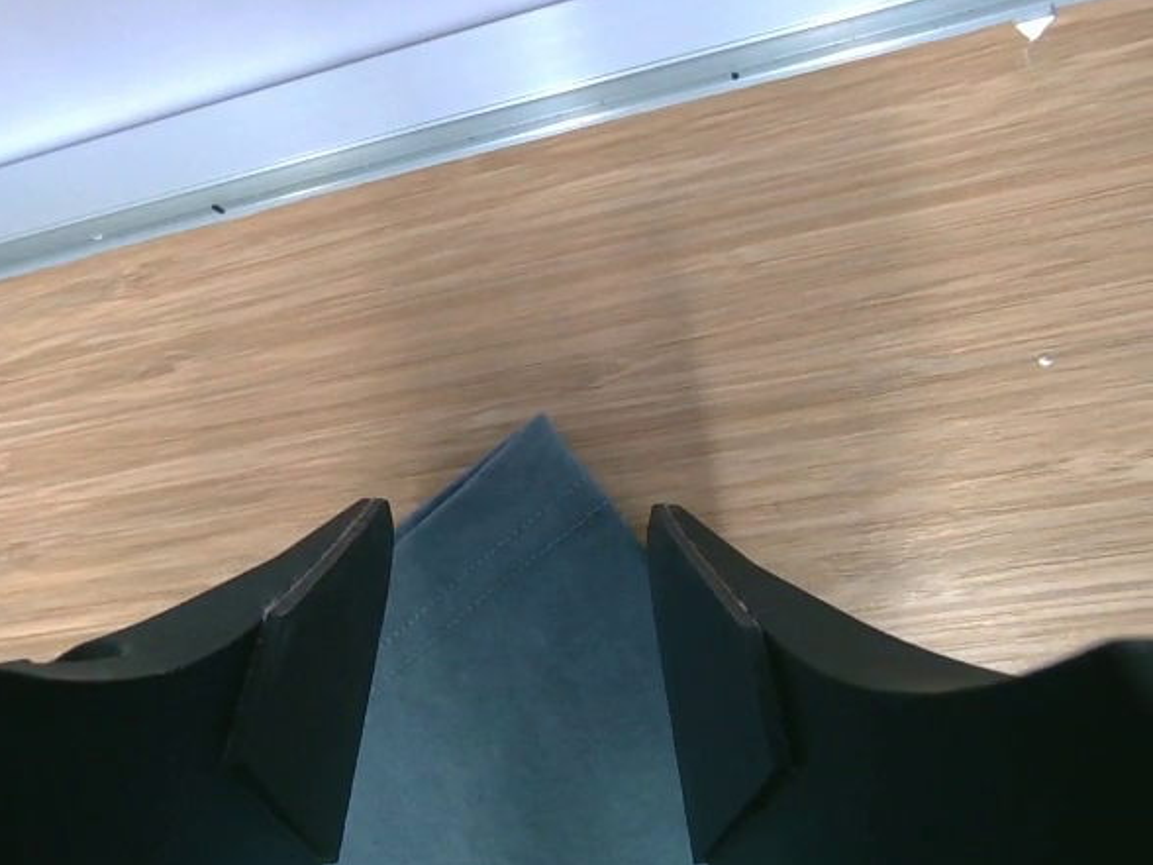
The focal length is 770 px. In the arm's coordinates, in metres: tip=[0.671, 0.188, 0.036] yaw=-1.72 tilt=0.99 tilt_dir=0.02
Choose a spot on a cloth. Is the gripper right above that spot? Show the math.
Cloth: at (518, 771)
Spot straight below the gripper: (526, 524)
Offset right in the image ≈ -0.001 m
Offset up in the image ≈ -0.051 m
Image right, in the arm's axes = (cos(yaw), sin(yaw)) = (cos(-1.72), sin(-1.72)) = (-0.149, -0.989)
Image up, in the arm's axes = (-sin(yaw), cos(yaw)) = (0.989, -0.149)
Move = offset right * image right + offset up * image up = -0.001 * (-0.149, -0.989) + (-0.051) * (0.989, -0.149) = (-0.050, 0.009) m
Goal = tip + move = (0.671, 0.188) + (-0.050, 0.009) = (0.621, 0.197) m
Distance to move = sqrt((-0.050)^2 + 0.009^2) = 0.051 m
Lined up (within 0.02 m)? 0.051 >= 0.02, so no
